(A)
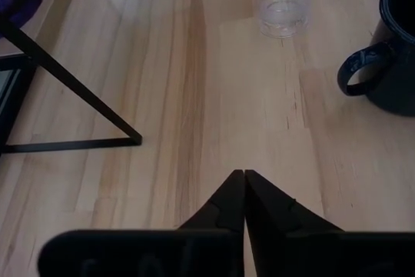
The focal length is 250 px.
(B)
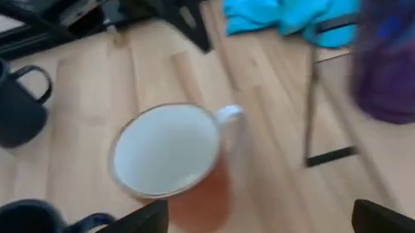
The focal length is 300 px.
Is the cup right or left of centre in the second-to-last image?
Right
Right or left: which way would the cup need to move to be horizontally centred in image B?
Right
